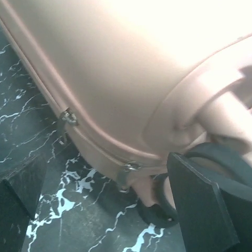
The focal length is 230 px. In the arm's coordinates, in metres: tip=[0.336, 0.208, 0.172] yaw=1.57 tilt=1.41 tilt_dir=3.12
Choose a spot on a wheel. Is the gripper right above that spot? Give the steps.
Wheel: pixel (156, 207)
Spot straight below the gripper: (87, 206)
Error right in the image ≈ 0.077 m
Error up in the image ≈ -0.005 m
Image right, in the arm's axes = (cos(yaw), sin(yaw)) = (cos(1.57), sin(1.57)) = (0.001, 1.000)
Image up, in the arm's axes = (-sin(yaw), cos(yaw)) = (-1.000, 0.001)
Move = error right × image right + error up × image up = 0.077 × (0.001, 1.000) + (-0.005) × (-1.000, 0.001) = (0.005, 0.077) m
Goal = tip + move = (0.336, 0.208) + (0.005, 0.077) = (0.341, 0.285) m
Distance to move = √(0.005² + 0.077²) = 0.077 m
Lined up (within 0.02 m)? 0.077 ≥ 0.02, so no
